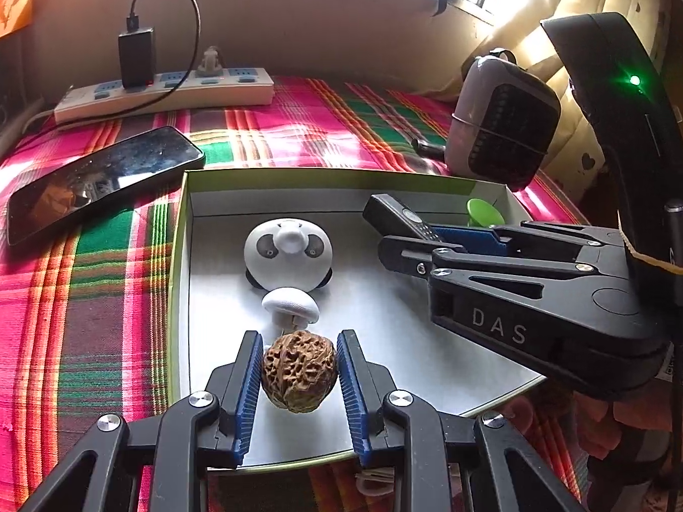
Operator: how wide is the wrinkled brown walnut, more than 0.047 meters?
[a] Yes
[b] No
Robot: b
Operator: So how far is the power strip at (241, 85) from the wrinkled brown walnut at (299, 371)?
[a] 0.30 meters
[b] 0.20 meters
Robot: a
